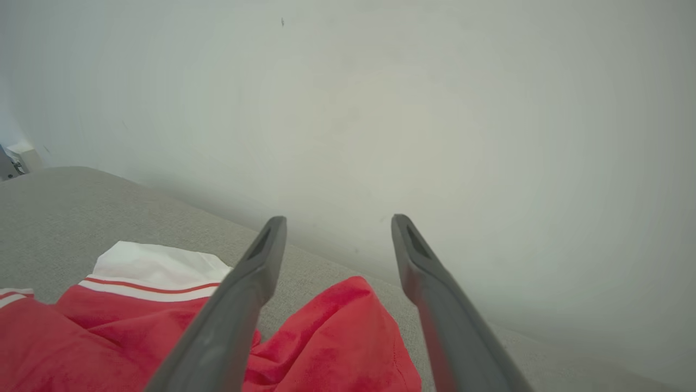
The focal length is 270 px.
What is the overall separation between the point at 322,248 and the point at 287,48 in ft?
1.100

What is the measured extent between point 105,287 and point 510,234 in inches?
18.82

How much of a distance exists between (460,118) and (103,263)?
1.377 feet

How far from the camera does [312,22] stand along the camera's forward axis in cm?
34.1

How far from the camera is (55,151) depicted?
2.340ft

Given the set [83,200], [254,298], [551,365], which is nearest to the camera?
[254,298]

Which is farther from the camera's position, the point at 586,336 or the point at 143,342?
the point at 586,336

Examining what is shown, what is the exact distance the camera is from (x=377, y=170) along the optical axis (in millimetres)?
408

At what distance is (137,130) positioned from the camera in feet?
1.814

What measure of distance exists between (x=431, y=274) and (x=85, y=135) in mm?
884

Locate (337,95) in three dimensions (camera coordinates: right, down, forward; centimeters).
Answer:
(-1.5, -16.8, 37.5)

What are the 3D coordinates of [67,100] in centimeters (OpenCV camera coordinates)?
(-65.2, -26.6, 59.1)

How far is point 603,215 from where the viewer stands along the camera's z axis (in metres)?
0.326

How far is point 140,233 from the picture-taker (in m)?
0.320

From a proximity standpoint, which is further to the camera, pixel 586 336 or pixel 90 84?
pixel 90 84

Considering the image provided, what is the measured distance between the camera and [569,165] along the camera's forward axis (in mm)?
315

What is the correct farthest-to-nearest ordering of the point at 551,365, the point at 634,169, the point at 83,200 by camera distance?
the point at 83,200 → the point at 634,169 → the point at 551,365

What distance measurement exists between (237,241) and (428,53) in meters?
0.327

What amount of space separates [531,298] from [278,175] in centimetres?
46.5

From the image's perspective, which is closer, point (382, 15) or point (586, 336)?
point (382, 15)

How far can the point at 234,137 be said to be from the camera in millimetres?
473

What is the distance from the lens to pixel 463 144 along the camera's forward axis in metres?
0.347

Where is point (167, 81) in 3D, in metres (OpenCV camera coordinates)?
(-0.321, -0.237, 0.467)
